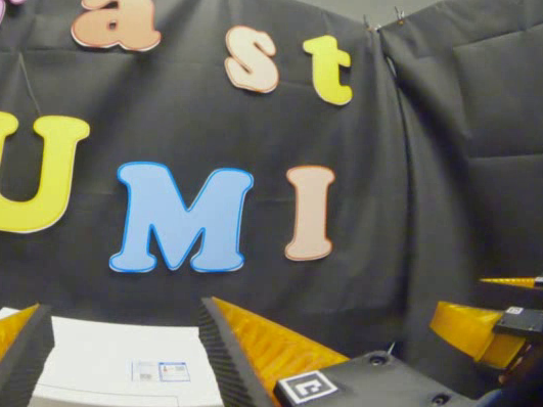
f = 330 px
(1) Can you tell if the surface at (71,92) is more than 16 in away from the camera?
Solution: Yes
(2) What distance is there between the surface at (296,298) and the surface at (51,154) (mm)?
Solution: 806 mm
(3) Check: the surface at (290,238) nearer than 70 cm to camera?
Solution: No
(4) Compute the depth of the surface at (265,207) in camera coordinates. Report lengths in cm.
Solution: 93.2 cm
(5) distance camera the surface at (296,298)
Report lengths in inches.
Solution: 37.3 in
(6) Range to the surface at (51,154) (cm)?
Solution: 62.1 cm
